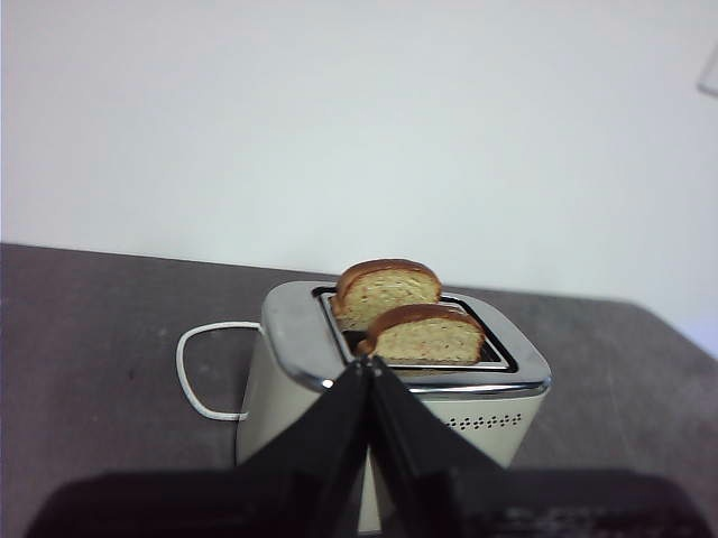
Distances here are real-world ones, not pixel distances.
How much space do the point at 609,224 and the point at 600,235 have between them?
0.091ft

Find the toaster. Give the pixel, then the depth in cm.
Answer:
[292, 337], 39.5 cm

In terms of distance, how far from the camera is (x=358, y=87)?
2.511ft

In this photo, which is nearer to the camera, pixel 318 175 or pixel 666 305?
pixel 318 175

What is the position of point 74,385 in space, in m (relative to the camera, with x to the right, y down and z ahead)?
(-0.305, 0.120, 0.533)

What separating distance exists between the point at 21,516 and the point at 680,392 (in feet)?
2.948

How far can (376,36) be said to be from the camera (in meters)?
0.736

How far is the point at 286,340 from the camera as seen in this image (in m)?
0.391

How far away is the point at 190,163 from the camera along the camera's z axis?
2.455 feet

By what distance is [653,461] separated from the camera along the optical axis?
2.173 feet

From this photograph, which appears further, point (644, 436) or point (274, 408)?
point (644, 436)

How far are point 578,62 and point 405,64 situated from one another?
0.991ft

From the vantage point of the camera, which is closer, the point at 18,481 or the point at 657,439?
the point at 18,481

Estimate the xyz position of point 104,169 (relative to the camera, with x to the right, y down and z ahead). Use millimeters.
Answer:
(-369, -141, 720)

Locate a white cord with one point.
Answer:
(182,364)

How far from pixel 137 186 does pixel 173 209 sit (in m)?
0.058

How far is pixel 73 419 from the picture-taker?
1.622ft

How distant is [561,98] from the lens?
868 millimetres

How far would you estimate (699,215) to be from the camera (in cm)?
109.7
